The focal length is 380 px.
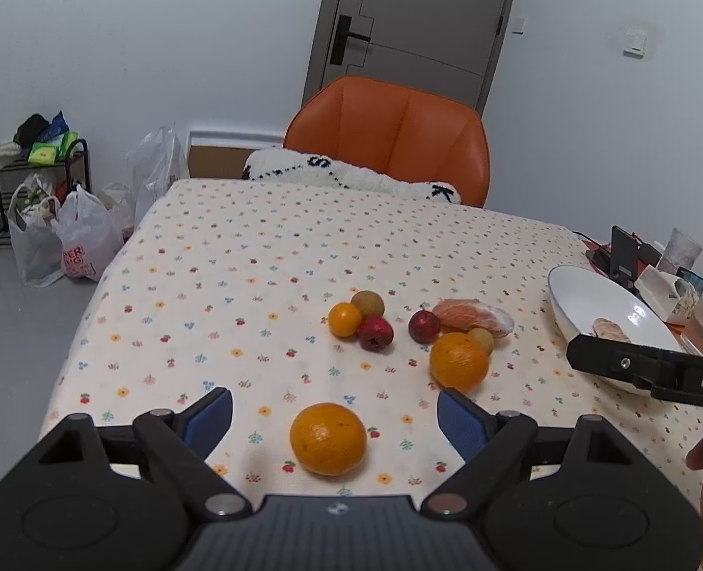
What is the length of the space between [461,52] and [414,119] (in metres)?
1.055

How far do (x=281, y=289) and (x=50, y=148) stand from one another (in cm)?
159.0

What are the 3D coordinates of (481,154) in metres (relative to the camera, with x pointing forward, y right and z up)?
(0.773, 0.288, 0.293)

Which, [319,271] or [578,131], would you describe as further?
[578,131]

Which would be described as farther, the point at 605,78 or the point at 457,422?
the point at 605,78

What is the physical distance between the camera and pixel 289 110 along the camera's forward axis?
5.114 ft

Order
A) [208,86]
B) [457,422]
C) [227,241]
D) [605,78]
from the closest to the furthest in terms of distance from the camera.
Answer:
[457,422]
[227,241]
[605,78]
[208,86]

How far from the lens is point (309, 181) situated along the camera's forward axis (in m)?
0.769

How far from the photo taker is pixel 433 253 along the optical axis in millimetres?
427

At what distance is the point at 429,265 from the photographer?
1.321 feet

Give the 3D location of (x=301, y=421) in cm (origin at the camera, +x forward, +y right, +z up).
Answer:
(17.8, -2.4, -6.7)

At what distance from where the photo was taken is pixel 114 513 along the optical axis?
0.154 feet

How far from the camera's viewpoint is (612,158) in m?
0.990

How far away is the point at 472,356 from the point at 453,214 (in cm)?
36.6

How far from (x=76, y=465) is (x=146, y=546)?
0.100ft

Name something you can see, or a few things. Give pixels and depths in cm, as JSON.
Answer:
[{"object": "orange chair", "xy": [385, 135], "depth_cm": 85.7}, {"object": "fluffy white cushion", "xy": [340, 174], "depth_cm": 78.3}, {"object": "small yellow-orange fruit", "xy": [344, 319], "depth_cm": 26.9}, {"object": "brownish round fruit", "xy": [368, 304], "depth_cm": 28.8}, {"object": "flowered tablecloth", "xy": [289, 247], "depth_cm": 37.1}, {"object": "red fruit", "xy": [424, 326], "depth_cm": 28.6}]

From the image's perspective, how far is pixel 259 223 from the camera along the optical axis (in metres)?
0.402

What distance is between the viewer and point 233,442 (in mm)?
188
